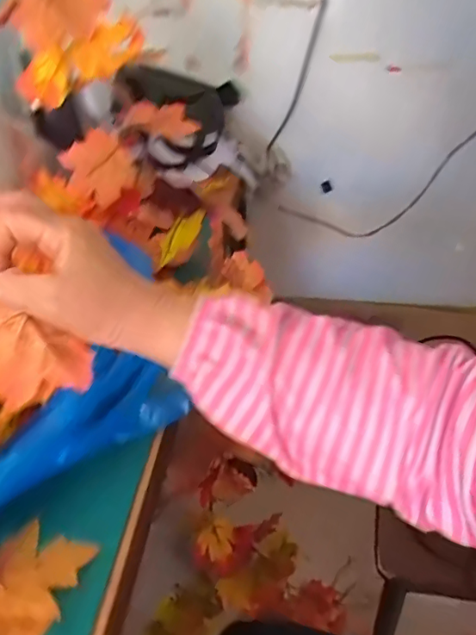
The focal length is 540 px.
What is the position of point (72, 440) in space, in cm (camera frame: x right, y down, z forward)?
(-12.5, 9.3, 41.3)

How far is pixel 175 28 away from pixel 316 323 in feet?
3.193

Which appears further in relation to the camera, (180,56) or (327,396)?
(180,56)

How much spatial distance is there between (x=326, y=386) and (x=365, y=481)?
0.066m

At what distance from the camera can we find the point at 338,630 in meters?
1.023

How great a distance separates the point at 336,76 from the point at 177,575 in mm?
1085

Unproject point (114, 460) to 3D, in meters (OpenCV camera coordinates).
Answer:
(-0.105, 0.121, 0.464)

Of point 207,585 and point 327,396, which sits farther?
point 207,585

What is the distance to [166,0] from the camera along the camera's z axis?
3.473 ft

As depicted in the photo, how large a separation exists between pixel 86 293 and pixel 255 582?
0.960 m

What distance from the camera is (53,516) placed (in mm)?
419

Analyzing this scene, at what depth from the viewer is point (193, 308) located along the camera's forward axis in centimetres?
35.0

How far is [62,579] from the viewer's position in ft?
1.181

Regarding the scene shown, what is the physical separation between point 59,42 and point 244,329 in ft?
1.289

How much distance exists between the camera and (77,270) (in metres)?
0.319

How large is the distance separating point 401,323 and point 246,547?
626 mm

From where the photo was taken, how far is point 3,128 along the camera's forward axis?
73.4cm

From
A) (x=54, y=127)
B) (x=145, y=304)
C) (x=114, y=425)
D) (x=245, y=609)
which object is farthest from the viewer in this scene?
(x=245, y=609)

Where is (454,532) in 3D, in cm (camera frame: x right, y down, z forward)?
(12.9, 12.8, 32.5)

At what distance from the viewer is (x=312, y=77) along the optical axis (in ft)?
3.745

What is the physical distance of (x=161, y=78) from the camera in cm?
95.5

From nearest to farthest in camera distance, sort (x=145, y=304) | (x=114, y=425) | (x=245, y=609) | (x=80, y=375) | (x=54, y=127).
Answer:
(x=145, y=304)
(x=80, y=375)
(x=114, y=425)
(x=54, y=127)
(x=245, y=609)
